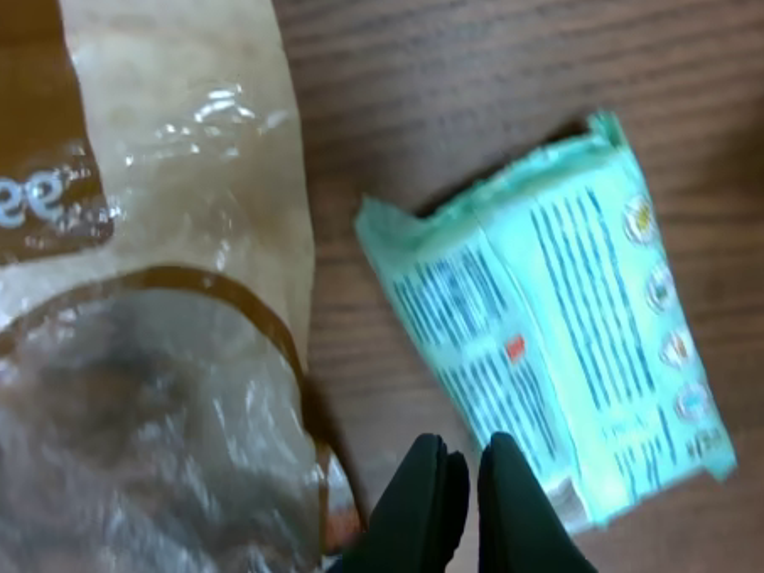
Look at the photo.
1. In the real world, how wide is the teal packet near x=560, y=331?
6.8 cm
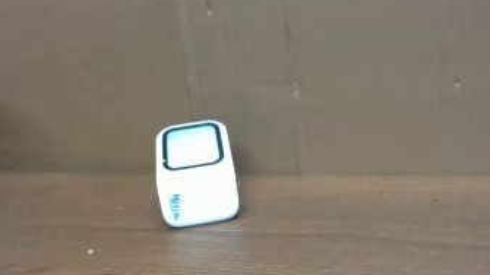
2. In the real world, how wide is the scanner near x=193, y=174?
9.2 cm
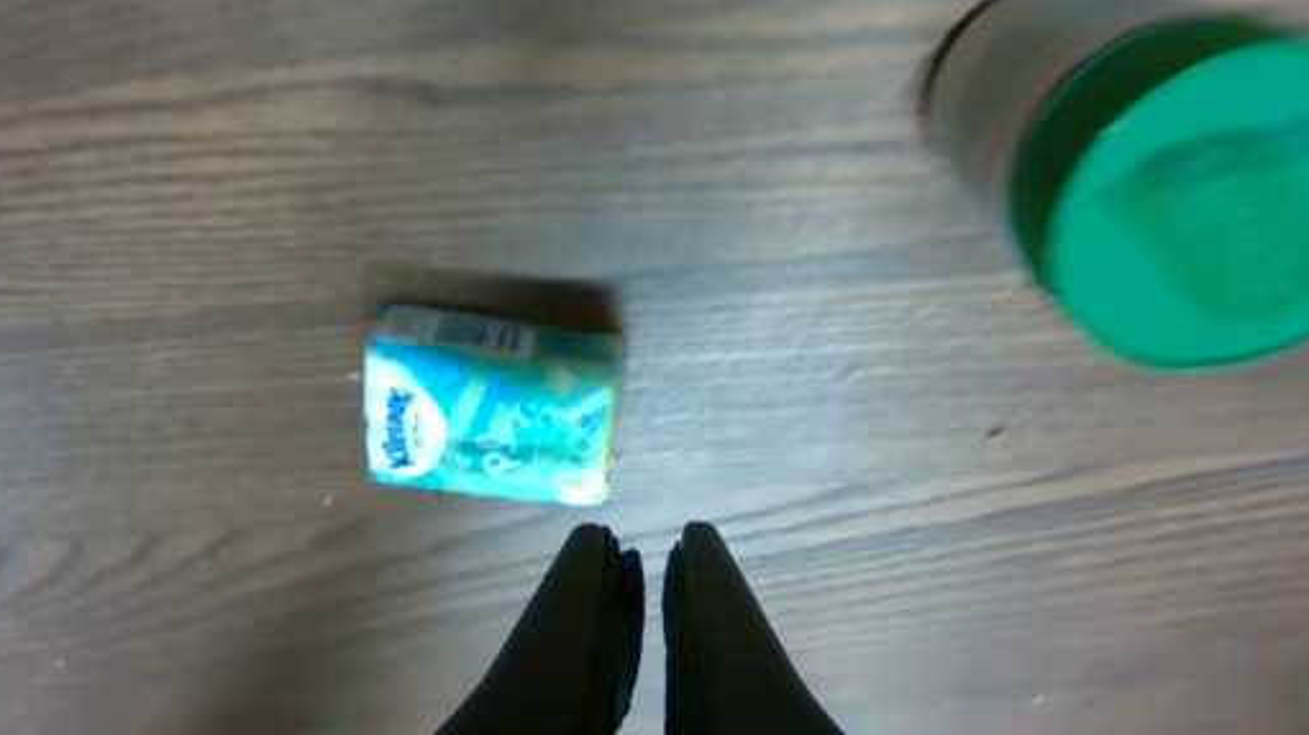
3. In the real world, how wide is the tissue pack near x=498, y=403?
7.5 cm
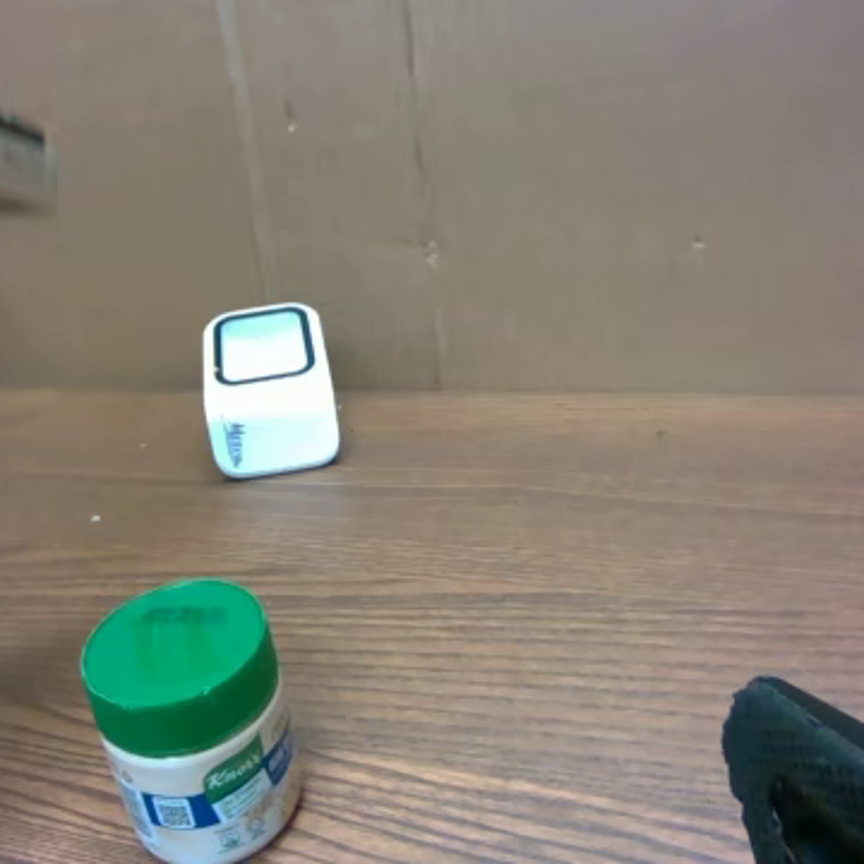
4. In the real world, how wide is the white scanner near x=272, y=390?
9.0 cm
